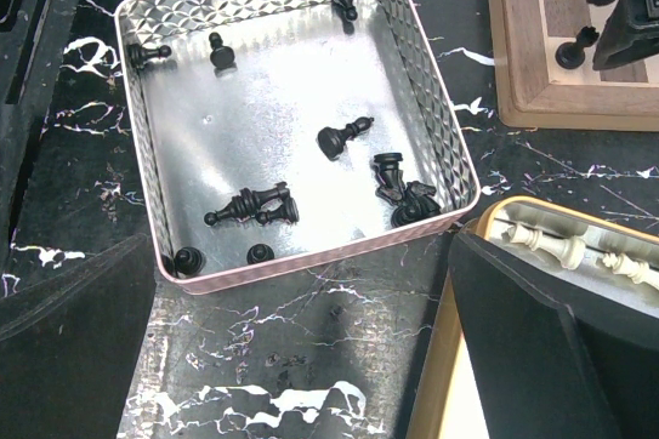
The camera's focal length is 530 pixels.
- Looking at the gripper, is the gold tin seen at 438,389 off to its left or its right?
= right
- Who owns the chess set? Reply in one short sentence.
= I can't tell who owns it from this photo.
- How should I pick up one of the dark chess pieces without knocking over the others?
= Grip a piece that lies clear of the others gently around its body and lift it straight up.
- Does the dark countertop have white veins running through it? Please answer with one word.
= Yes
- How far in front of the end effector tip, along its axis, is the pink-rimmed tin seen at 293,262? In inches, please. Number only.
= 2.4
